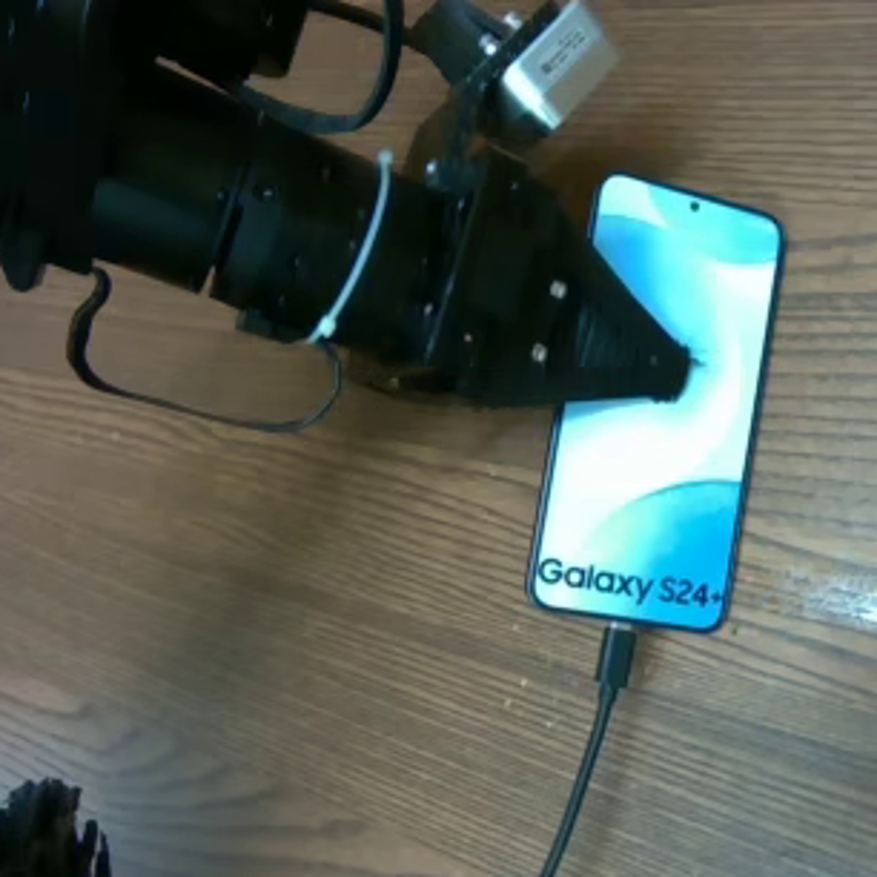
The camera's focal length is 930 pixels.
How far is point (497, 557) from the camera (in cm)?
39.2
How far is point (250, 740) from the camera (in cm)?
43.5
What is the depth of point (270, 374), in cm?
45.5
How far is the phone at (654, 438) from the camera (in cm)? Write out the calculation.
Real span ≈ 15.8 cm
Edges: (623, 619), (697, 195)
Span in the image = √((697 − 623)² + (619 − 195)²) = 430 px
Depth = focal length × real span / span in the image = 930 × 15.8 / 430 = 34.2 cm
